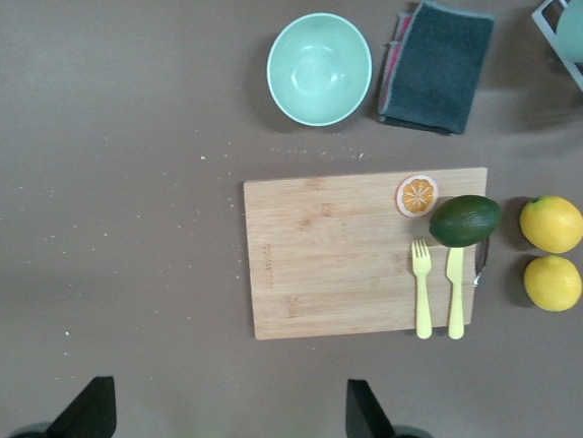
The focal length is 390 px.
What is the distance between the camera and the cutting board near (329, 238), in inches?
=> 21.5 in
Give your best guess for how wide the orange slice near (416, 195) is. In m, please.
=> 0.056 m
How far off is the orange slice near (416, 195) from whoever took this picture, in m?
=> 0.526 m
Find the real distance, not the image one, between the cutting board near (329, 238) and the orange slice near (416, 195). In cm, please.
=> 12.9 cm
